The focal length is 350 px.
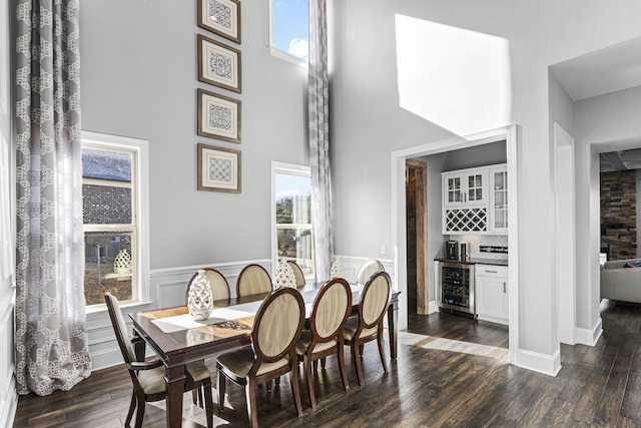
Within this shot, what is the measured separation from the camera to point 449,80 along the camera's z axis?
3.96m

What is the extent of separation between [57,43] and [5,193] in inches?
60.4

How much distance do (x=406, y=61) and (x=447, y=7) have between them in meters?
0.71

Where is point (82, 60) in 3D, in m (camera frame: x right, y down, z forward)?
(-2.25, -1.45, 3.27)

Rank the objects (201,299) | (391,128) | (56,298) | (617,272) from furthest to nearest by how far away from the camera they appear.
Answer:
1. (617,272)
2. (391,128)
3. (56,298)
4. (201,299)

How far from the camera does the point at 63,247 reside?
9.95 ft

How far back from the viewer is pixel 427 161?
205 inches

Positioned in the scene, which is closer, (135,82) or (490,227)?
(135,82)

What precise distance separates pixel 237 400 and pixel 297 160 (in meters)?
3.24

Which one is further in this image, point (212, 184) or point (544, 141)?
point (212, 184)

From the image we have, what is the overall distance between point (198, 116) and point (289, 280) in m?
2.31

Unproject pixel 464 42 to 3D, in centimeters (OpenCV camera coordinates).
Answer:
(159, -189, 382)

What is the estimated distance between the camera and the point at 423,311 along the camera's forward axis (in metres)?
5.20

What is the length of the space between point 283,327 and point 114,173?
2.53m

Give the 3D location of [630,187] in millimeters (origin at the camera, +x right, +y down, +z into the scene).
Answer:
(7265, -610, 8117)

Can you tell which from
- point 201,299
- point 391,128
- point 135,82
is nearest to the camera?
point 201,299

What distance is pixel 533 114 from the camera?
3.29 metres

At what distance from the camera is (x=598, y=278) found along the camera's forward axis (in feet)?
14.1

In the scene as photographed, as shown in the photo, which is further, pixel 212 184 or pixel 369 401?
pixel 212 184

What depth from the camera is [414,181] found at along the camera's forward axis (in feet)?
18.1

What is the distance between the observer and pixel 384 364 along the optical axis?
124 inches

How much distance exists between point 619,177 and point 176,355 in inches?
406

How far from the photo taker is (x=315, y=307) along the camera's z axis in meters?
2.51
